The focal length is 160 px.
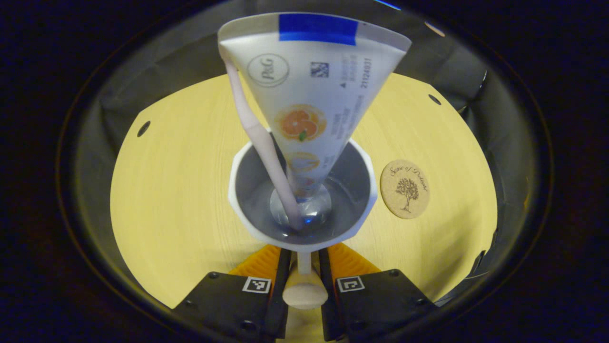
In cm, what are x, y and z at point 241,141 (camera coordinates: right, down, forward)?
(-9.2, -5.5, 20.9)

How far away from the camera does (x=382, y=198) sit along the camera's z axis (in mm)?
191

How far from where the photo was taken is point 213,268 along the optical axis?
14.2cm

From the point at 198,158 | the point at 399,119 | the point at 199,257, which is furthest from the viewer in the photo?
the point at 399,119

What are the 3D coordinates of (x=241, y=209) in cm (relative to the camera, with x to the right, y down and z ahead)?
(-3.4, 2.2, 7.8)

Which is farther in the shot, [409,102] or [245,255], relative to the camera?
[409,102]

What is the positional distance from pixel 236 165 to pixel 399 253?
23.9 cm

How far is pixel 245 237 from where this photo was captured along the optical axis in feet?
0.537

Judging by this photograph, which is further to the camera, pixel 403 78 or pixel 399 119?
pixel 403 78

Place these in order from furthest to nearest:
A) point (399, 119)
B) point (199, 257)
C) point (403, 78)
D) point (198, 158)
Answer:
point (403, 78) → point (399, 119) → point (198, 158) → point (199, 257)

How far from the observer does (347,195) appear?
0.401 feet

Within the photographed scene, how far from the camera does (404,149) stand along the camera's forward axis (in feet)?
0.725

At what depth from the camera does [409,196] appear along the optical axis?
0.190m

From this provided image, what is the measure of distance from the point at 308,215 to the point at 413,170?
0.197m

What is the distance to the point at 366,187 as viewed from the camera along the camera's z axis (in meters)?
0.088

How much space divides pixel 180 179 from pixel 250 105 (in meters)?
0.191

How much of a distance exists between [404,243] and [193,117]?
0.446 meters

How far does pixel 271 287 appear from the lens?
0.065 metres

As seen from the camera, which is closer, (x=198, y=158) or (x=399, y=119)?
(x=198, y=158)

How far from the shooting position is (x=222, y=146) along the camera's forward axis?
0.205 metres

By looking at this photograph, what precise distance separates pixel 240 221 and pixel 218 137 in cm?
15.2

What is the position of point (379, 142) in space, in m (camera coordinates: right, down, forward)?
(0.124, -0.060, 0.222)

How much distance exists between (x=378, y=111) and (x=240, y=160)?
0.279m
